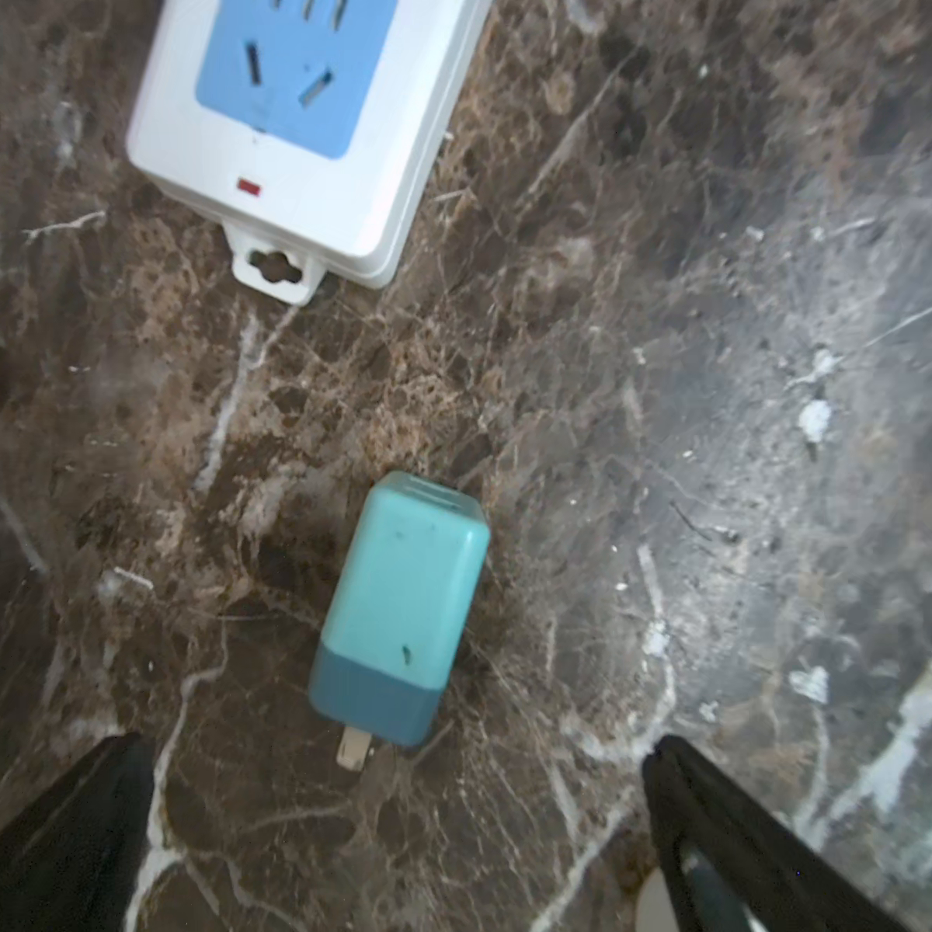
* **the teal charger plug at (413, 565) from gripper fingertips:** 33 mm
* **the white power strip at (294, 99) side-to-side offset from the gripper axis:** left by 20 mm
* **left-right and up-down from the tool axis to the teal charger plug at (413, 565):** right by 4 mm and up by 26 mm
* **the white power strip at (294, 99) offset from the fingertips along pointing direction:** 61 mm
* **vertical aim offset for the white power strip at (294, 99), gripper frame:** up by 102 mm
